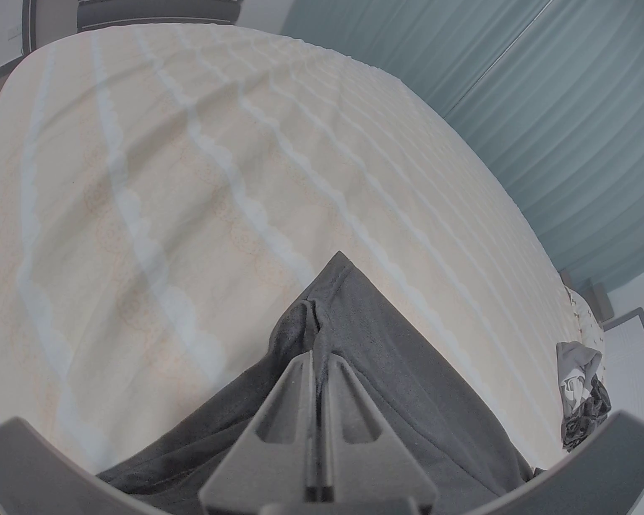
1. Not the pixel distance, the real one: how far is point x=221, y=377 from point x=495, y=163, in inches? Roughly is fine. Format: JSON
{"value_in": 64}
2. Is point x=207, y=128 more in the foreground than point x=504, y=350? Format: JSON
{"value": true}
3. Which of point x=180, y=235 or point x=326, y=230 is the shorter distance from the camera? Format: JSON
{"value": "point x=180, y=235"}
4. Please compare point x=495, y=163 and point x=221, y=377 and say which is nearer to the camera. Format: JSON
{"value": "point x=221, y=377"}
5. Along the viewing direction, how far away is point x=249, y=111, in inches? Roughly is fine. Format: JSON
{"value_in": 8}
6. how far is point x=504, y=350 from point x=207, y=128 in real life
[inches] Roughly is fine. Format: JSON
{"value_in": 17}
